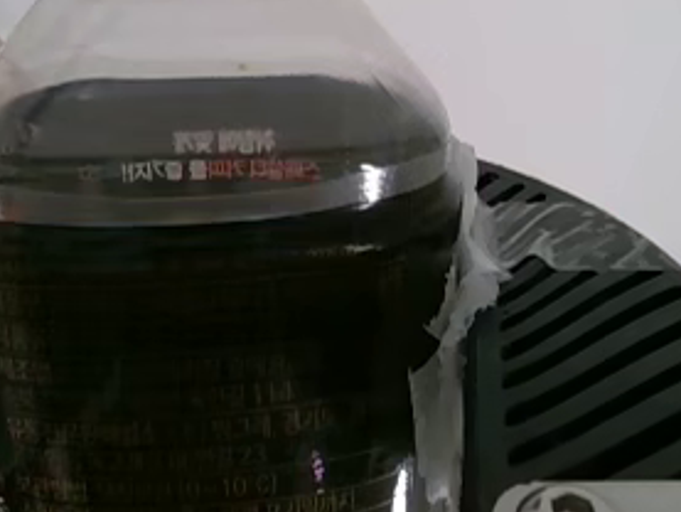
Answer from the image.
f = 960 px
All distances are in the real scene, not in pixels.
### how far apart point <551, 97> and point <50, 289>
797 mm

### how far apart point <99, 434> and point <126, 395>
5 mm

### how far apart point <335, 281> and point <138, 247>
19 mm

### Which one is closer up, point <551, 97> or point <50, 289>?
point <50, 289>

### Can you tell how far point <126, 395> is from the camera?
92 mm

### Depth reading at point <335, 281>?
91 mm

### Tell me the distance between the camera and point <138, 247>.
88 mm

